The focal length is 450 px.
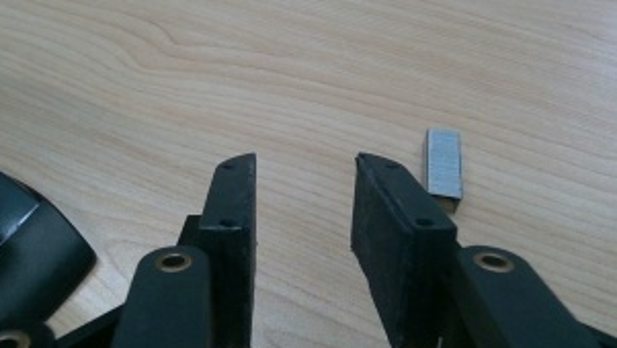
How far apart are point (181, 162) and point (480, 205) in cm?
12.0

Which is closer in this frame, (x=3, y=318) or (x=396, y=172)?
(x=396, y=172)

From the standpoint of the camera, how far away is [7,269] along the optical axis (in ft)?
0.45

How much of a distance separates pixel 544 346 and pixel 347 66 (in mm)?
187

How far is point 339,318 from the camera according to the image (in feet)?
0.47

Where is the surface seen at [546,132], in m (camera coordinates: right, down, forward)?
(0.102, -0.018, 0.200)

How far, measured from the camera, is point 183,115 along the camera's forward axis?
0.20 m

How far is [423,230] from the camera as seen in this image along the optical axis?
75 mm

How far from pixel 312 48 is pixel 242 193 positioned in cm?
16.7

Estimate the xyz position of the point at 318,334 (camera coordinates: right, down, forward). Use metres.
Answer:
(0.003, 0.050, 0.141)

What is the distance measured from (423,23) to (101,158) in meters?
0.18

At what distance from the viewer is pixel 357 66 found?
227 millimetres

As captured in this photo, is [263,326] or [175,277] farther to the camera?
[263,326]

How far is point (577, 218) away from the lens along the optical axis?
0.17 m

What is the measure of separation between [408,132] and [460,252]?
0.13 meters

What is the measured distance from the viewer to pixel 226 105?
206 millimetres

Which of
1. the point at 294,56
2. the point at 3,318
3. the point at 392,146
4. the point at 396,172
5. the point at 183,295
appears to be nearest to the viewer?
the point at 183,295

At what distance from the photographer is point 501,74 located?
22.5 centimetres

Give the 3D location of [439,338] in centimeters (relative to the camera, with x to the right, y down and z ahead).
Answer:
(2.3, 2.9, 8.0)

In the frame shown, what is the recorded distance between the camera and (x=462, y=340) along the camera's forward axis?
0.07 metres

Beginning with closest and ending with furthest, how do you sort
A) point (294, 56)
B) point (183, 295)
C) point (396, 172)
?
point (183, 295), point (396, 172), point (294, 56)

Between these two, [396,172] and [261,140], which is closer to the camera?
[396,172]
